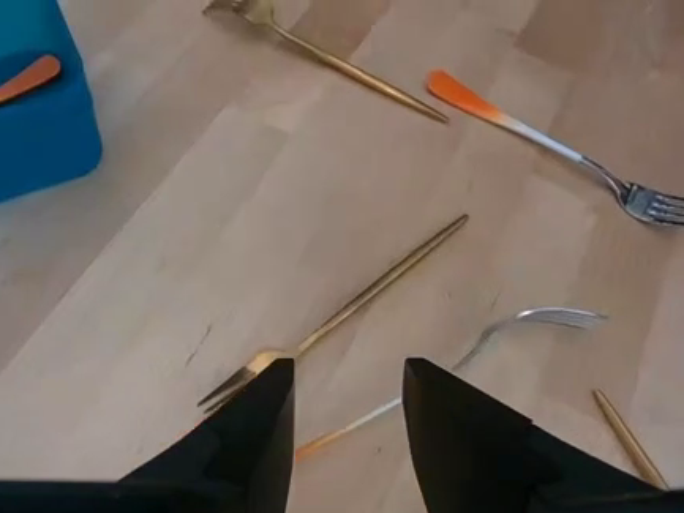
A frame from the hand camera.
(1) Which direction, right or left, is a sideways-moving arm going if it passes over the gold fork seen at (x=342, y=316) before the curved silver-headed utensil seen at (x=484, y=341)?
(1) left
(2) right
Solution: 2
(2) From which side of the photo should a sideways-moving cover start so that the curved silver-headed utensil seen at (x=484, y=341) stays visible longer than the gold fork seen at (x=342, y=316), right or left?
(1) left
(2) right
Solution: 1
